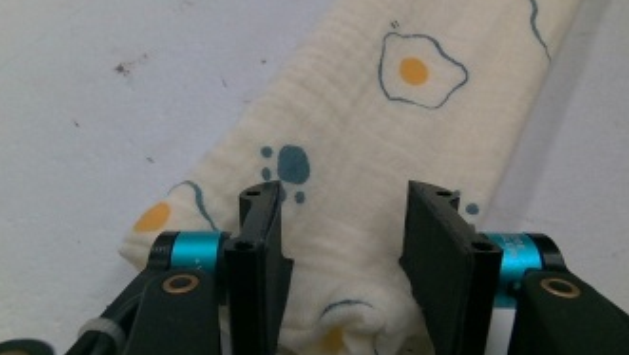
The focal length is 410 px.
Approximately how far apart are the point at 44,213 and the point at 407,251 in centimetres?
10.7

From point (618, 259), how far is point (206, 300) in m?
0.116

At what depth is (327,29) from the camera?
0.492 feet

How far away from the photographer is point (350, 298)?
86 mm

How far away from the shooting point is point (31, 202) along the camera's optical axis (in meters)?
0.123

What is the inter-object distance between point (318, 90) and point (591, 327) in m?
0.095

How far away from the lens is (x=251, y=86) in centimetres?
15.0

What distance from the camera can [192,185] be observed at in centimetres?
10.5

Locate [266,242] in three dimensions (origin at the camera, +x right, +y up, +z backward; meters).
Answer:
(-0.009, -0.012, -0.073)

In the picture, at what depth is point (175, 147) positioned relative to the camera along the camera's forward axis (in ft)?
0.443

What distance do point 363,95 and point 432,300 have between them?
7.2 centimetres

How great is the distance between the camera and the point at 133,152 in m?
0.134

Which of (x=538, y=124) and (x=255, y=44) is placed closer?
(x=538, y=124)

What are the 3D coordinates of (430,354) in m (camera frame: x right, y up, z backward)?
(0.025, -0.038, -0.087)

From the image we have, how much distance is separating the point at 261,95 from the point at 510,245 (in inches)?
3.52

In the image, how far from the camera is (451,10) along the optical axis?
162 mm

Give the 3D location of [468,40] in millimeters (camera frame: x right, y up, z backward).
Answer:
(56, 50, -153)

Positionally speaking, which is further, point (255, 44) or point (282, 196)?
point (255, 44)

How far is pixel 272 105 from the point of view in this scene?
0.125m

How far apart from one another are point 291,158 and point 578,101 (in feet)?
0.354

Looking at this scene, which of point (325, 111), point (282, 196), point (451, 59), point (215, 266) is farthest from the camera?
point (451, 59)

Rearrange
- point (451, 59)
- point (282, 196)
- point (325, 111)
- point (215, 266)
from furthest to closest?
1. point (451, 59)
2. point (325, 111)
3. point (282, 196)
4. point (215, 266)

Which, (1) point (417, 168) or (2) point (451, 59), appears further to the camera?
(2) point (451, 59)
